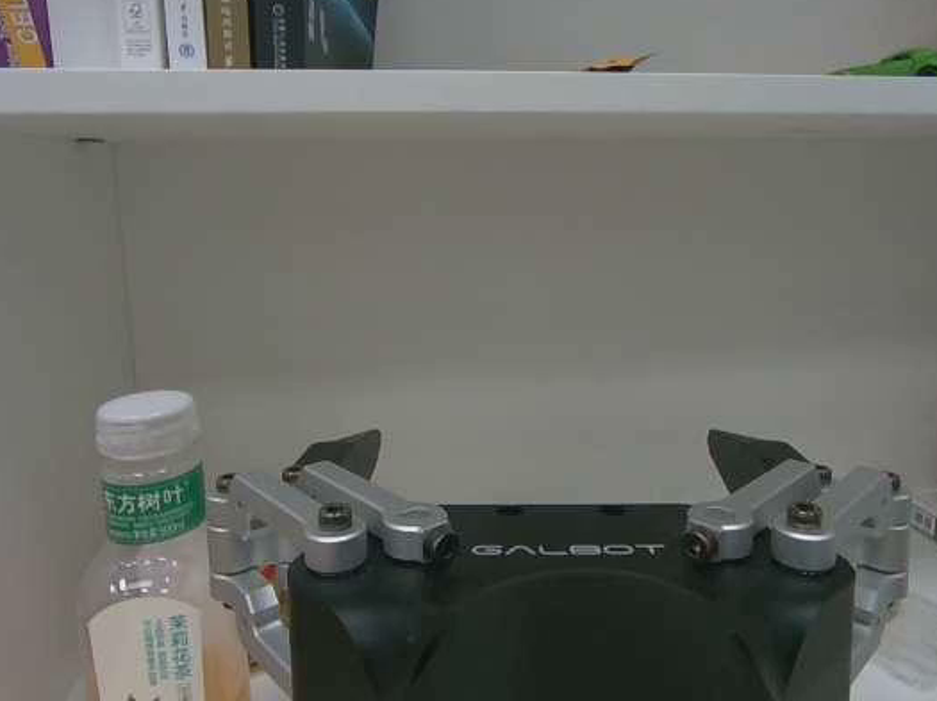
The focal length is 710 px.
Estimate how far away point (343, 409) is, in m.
0.56
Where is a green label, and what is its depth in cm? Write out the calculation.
Pixel: (156, 512)
Edge pixels: (152, 483), (162, 541)
Span in the image = sqrt((162 - 152)^2 + (541 - 483)^2) = 59 px
Real span: about 2.6 cm
Distance from the camera = focal length * real span / span in the image = 710 * 2.6 / 59 = 31.3 cm
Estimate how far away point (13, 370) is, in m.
0.36
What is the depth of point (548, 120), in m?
0.35
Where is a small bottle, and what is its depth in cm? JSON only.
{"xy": [163, 643], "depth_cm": 29.1}
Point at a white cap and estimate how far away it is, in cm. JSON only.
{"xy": [140, 425], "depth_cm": 29.1}
